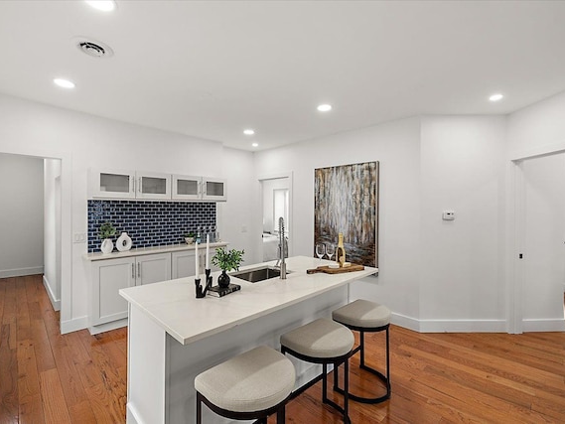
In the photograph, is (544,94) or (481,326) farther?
(481,326)

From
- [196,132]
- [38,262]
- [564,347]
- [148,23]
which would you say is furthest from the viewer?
[38,262]

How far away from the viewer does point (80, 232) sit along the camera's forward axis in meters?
3.39

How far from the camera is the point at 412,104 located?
3142 mm

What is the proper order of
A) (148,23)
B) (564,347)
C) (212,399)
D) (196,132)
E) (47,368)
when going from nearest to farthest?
(212,399) < (148,23) < (47,368) < (564,347) < (196,132)

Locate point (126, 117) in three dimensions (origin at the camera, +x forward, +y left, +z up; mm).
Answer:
(3527, 1947, 1177)

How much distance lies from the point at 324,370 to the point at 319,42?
7.57ft

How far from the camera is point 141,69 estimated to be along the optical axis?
2.31 meters

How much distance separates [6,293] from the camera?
15.0 feet

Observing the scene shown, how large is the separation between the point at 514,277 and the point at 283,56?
11.5 ft

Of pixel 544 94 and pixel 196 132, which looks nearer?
pixel 544 94

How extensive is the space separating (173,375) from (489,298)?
3.60m

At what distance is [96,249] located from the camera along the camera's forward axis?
3.54 metres

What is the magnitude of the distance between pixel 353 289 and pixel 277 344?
7.38ft

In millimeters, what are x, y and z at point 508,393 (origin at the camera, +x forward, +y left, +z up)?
(2324, -1793, -1441)

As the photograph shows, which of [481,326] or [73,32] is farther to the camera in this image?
[481,326]

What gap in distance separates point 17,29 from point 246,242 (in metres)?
4.21

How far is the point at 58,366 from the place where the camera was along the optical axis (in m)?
2.56

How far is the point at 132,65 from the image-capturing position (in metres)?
2.24

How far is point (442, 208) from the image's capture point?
348 cm

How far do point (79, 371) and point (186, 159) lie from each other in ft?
9.64

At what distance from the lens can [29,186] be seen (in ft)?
18.9

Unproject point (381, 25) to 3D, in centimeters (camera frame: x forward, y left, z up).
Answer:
(179, -61, 115)
